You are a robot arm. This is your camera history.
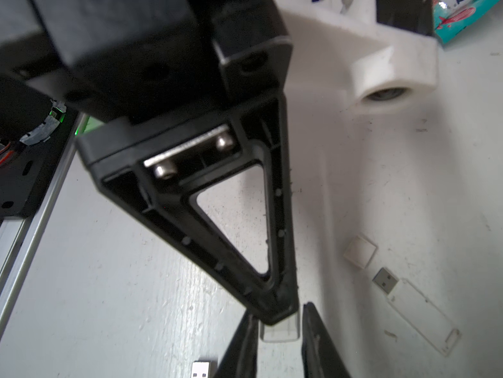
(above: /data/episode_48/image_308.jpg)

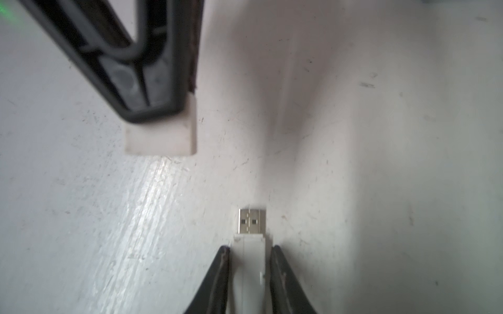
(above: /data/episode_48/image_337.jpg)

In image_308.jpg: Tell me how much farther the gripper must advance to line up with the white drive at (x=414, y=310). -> About 3.2 cm.
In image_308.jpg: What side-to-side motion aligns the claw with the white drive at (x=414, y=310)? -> Right by 8.7 cm.
